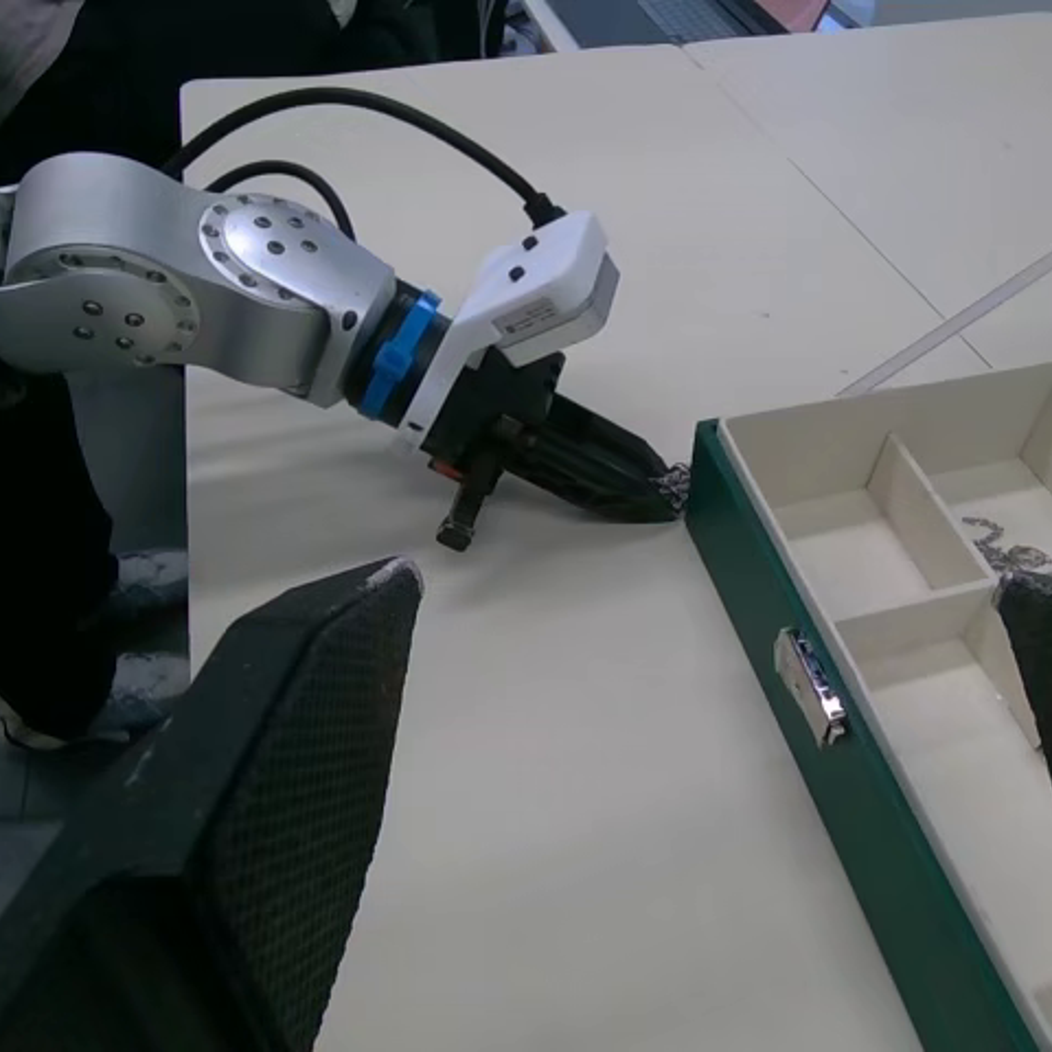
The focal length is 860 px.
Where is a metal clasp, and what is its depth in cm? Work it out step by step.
Location: (794, 658)
Endpoints: (780, 634), (839, 737)
Apparent size = √((839 − 780)² + (737 − 634)²) = 119 px
True size ≈ 3.7 cm
Distance from the camera = focal length × true size ÷ apparent size = 860 × 3.7 ÷ 119 = 26.7 cm
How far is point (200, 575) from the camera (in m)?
0.32
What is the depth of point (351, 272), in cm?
29.9
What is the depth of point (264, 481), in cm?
35.7
